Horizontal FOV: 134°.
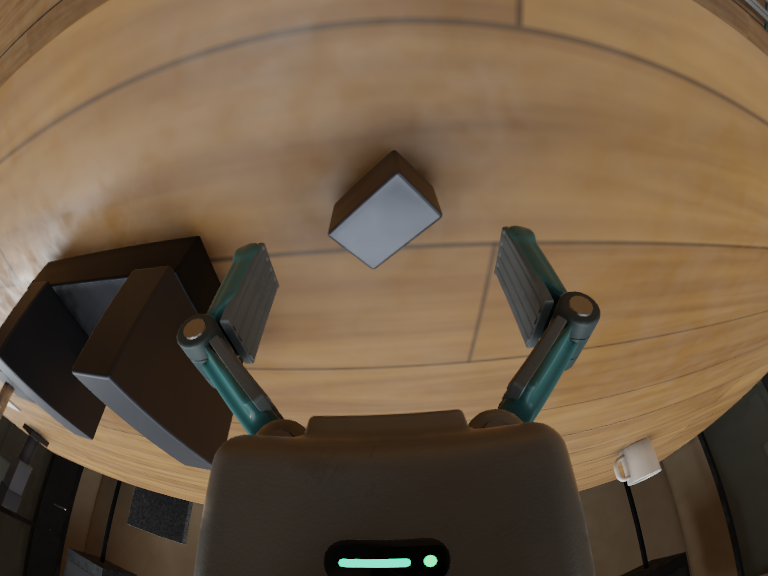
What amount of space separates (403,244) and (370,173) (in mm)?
37

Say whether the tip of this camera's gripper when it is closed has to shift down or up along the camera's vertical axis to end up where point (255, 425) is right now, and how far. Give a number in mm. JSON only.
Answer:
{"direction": "down", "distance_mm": 50}

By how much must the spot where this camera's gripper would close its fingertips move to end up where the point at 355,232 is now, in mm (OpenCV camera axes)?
(-13, -11, 7)

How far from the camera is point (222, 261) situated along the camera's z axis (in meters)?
0.188

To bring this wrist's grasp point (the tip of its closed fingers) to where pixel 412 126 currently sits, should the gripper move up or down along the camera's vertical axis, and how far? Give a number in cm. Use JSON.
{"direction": "up", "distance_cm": 6.1}

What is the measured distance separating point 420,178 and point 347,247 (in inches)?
1.84

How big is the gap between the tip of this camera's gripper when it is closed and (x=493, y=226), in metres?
0.077

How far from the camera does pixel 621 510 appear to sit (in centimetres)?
267.3

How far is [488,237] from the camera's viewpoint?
0.181 meters

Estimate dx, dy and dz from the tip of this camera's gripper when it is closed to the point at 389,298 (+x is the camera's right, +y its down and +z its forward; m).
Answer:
(0.003, 0.020, 0.077)

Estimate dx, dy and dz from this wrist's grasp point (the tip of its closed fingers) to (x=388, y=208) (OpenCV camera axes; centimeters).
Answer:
(0.2, -2.0, 0.0)

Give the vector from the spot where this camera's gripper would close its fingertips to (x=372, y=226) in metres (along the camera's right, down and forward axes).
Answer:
(-0.005, -0.013, 0.005)

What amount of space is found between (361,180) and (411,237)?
0.038 metres

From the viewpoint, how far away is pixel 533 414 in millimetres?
75

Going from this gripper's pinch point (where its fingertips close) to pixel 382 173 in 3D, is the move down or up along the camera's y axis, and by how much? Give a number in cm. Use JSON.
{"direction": "up", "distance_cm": 3.5}

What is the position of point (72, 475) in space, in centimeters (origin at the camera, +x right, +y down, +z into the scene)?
(-413.9, 249.1, 243.7)

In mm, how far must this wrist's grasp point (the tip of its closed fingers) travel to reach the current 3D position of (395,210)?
20

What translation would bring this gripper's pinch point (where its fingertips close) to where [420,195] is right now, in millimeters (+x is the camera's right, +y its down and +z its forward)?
(15, -25, -4)

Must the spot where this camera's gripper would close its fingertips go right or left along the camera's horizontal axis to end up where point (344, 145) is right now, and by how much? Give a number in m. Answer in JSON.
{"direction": "left", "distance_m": 0.019}

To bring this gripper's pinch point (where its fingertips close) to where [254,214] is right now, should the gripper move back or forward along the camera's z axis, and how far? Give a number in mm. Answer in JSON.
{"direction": "forward", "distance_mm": 32}
